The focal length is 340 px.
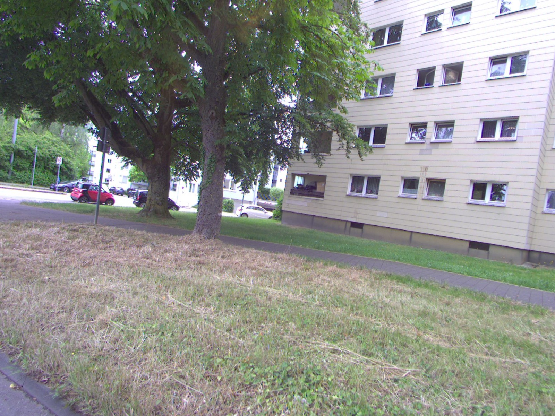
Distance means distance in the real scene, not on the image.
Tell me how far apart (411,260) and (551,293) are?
3535 mm

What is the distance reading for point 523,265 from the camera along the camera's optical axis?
13.4 meters

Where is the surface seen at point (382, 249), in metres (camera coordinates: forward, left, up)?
(13.75, -4.28, -1.64)

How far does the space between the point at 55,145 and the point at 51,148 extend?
118cm

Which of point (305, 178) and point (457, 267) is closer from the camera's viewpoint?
point (457, 267)

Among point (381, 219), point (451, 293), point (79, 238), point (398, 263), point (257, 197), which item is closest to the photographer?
point (451, 293)

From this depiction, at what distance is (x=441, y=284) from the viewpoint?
6985mm

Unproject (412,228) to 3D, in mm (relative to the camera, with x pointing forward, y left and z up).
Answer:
(16494, -6628, -971)

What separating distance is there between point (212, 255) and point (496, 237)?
12.7 meters

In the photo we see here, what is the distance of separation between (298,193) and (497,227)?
1136cm

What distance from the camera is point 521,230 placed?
1344 cm

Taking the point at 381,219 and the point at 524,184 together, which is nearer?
the point at 524,184

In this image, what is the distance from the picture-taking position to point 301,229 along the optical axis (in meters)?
19.3

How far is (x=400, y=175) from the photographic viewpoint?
17.2m

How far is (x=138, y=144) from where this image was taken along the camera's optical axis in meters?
19.6

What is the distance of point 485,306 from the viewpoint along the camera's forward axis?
549 centimetres

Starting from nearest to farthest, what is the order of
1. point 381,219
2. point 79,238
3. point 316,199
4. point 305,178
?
point 79,238 → point 381,219 → point 316,199 → point 305,178

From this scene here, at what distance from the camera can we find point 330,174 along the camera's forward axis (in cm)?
2026

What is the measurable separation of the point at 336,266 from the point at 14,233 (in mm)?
6637

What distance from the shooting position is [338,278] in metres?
6.17

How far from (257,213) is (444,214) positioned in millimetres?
19606

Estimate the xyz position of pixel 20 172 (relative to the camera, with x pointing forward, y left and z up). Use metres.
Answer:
(38.16, 27.89, 3.74)

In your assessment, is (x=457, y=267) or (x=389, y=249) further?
(x=389, y=249)
